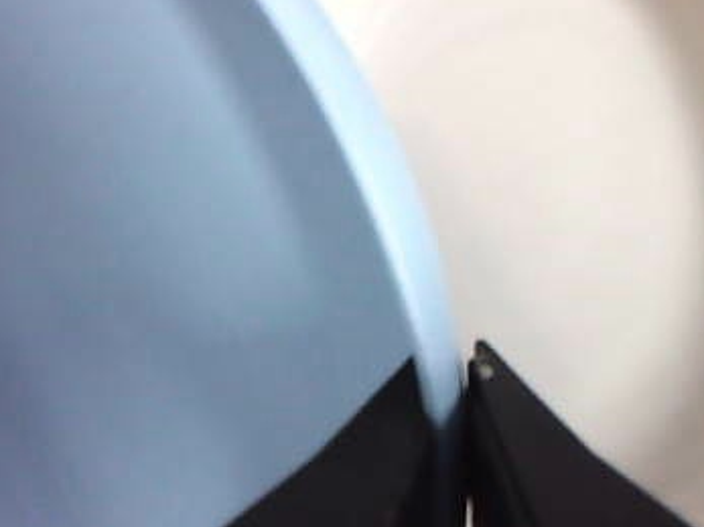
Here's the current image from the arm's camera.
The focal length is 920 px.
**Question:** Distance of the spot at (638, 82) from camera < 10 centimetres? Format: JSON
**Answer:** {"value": false}

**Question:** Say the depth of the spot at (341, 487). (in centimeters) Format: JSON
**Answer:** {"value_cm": 9.3}

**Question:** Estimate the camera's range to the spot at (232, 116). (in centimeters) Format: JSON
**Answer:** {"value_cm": 15.8}

